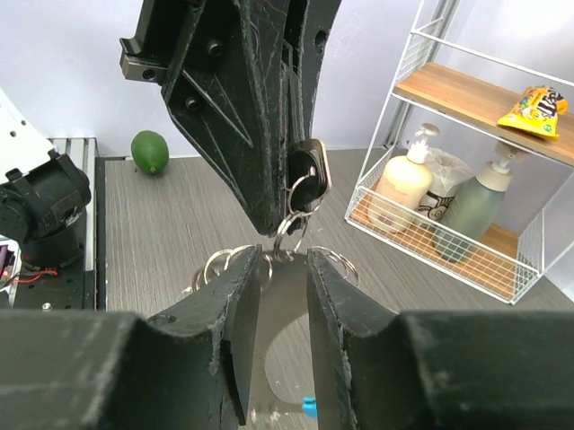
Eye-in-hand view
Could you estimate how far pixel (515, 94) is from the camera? 531 mm
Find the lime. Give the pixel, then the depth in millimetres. (150, 150), 607 mm
